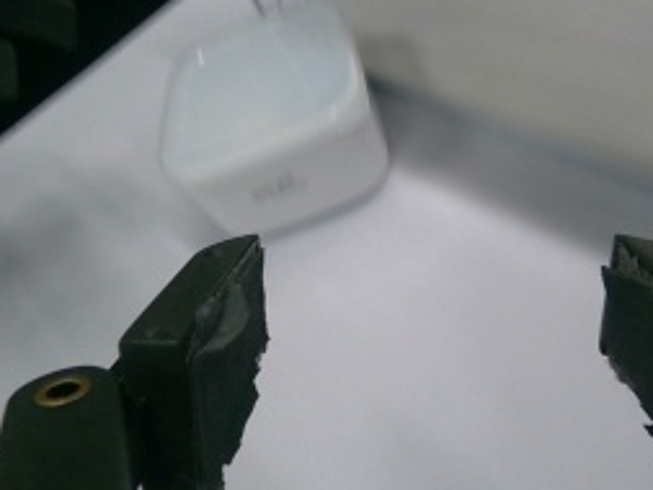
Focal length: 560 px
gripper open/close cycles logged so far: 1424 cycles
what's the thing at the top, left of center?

white rounded box-shaped object

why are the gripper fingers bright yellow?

They aren't yellow, the gripper fingers are dark, nearly black.

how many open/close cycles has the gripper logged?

The gripper has logged 1424 cycles.

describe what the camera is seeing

A blurry wrist view of a white, rounded box-like item on a pale surface, with two worn dark gripper jaws in the foreground.

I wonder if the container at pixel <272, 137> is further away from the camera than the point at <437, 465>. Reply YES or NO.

YES.

